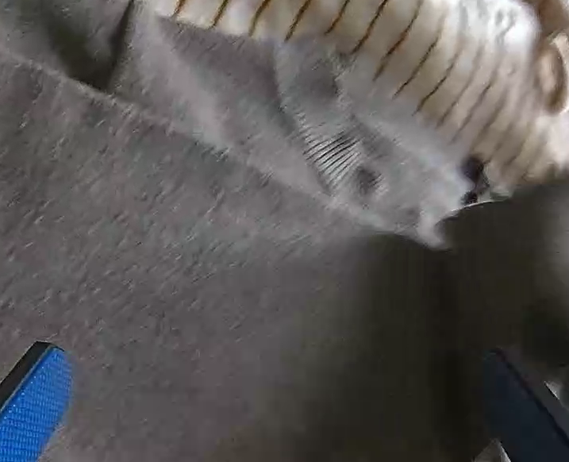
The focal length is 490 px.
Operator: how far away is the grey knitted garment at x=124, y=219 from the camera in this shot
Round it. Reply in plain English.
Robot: 0.16 m.
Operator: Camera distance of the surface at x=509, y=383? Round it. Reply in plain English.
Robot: 0.10 m, roughly.
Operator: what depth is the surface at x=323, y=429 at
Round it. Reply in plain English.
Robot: Its depth is about 0.19 m.
